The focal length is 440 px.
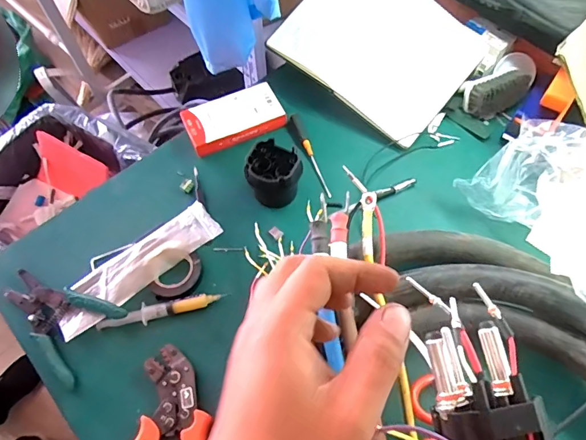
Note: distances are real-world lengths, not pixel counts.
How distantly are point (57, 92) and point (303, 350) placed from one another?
1378 millimetres

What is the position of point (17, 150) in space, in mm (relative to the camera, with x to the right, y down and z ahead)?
(-732, -186, 1163)

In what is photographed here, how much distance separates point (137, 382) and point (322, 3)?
618 millimetres

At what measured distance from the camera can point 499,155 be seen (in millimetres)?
557

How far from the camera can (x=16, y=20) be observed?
1.945 m

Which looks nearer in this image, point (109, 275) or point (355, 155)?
point (109, 275)

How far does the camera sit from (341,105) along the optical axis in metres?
0.702

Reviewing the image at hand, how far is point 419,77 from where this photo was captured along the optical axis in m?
0.706

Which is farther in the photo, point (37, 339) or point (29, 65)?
point (29, 65)

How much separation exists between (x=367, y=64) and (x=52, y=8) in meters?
1.309

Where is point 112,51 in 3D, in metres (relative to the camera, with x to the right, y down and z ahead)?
(-0.840, -0.785, 2.036)

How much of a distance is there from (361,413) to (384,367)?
2.2 centimetres

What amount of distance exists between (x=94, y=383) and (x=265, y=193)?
310mm

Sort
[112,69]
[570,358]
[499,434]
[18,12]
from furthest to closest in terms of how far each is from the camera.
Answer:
[112,69] > [18,12] > [570,358] > [499,434]

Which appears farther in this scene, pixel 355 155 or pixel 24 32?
pixel 24 32

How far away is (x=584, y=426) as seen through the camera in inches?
19.16

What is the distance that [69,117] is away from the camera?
1.145m

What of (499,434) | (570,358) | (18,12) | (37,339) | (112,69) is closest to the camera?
(499,434)

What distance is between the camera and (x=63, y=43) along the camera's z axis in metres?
1.646

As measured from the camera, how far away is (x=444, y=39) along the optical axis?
2.328ft

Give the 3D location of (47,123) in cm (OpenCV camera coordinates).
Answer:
(-64.7, -25.5, 115.2)

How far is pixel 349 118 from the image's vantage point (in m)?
0.689

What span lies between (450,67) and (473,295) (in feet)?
1.297
